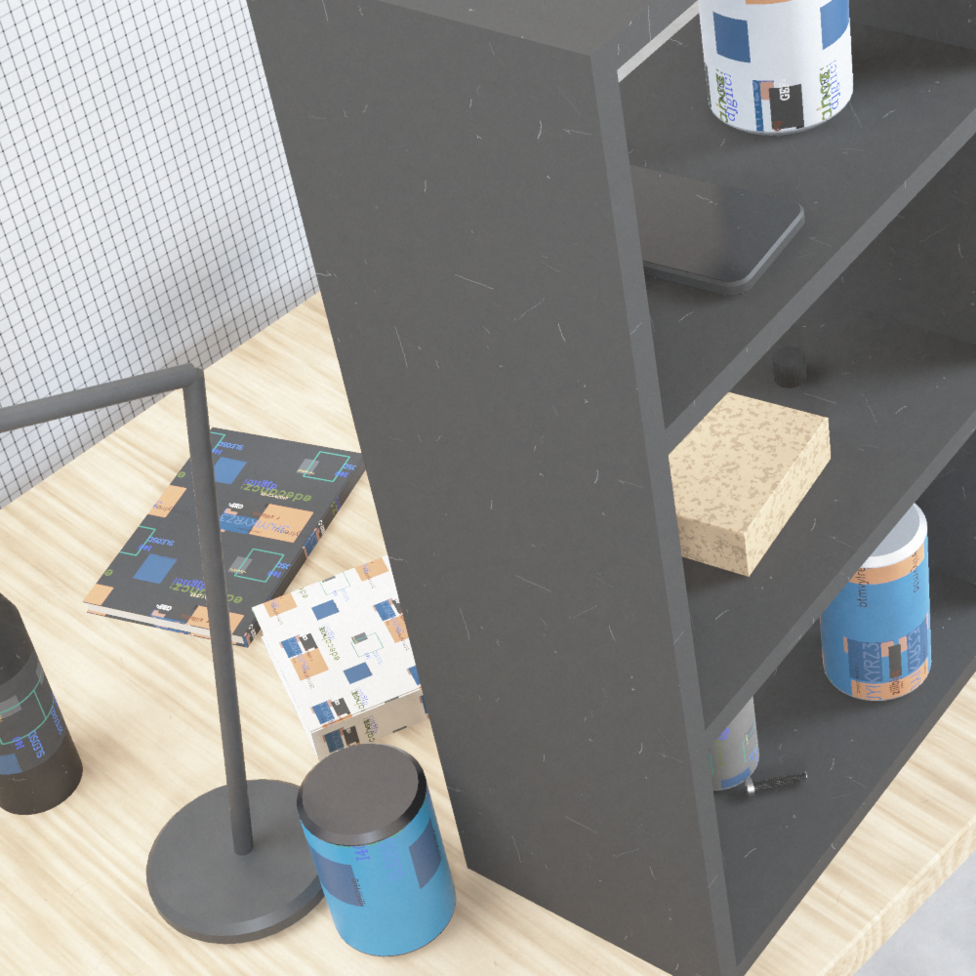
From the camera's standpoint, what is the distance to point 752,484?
117.7 cm

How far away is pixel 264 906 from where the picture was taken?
130.3cm

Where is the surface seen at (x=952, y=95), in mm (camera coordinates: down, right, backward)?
(-199, 236, -1124)

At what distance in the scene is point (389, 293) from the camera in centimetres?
100.5

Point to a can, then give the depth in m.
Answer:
(882, 619), 1.300 m

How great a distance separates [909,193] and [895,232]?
0.186 metres

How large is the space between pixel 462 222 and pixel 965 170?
1.264ft

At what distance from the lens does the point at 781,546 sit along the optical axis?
3.883 feet

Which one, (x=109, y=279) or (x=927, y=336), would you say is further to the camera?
(x=109, y=279)

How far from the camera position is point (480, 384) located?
39.54 inches

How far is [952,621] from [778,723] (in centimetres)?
13.6

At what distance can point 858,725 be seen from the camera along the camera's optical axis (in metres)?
1.340

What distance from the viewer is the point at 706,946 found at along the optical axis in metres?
1.199

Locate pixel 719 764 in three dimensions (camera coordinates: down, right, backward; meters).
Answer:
(0.162, 0.136, -1.299)

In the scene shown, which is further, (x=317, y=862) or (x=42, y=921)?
(x=42, y=921)

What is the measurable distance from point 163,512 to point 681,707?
626mm

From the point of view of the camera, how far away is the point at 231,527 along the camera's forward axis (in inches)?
61.80

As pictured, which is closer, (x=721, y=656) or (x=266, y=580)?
(x=721, y=656)
